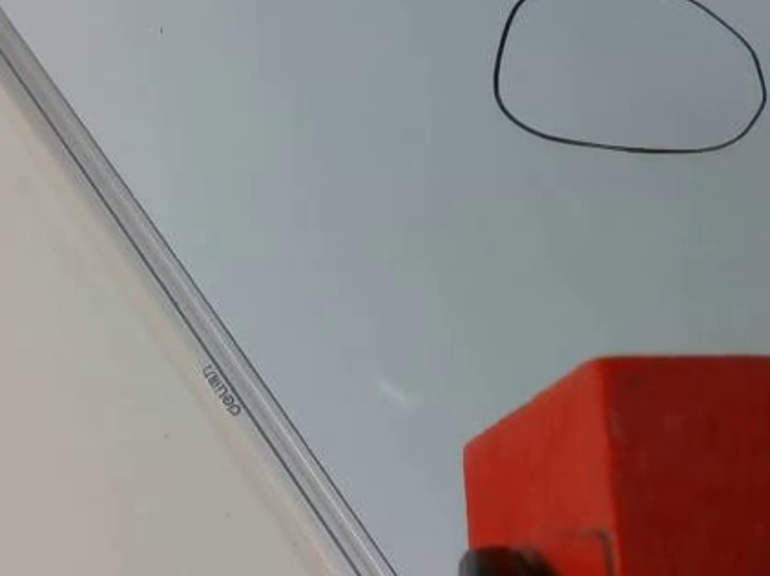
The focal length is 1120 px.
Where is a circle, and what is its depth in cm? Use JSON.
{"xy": [628, 53], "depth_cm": 45.5}
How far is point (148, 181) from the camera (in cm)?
43.1
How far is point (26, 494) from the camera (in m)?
0.38
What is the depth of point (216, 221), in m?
0.42
